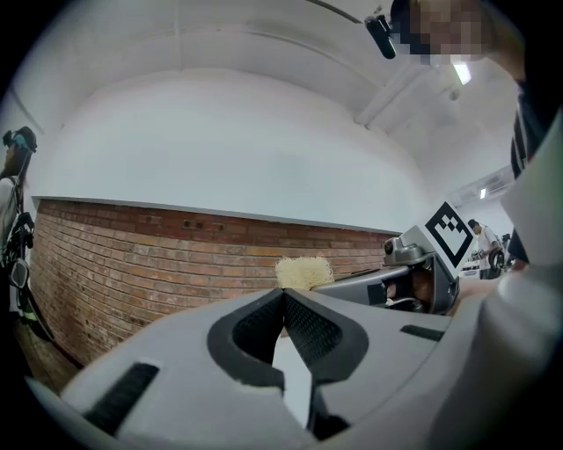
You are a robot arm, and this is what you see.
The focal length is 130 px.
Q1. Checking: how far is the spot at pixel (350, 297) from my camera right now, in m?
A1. 0.109m

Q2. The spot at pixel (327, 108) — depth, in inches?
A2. 45.7in

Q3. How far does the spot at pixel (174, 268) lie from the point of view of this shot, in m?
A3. 0.562m

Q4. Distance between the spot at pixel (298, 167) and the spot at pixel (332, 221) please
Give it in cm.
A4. 39.0cm

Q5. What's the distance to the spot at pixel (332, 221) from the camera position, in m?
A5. 0.764m

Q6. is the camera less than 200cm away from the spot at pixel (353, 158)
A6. yes

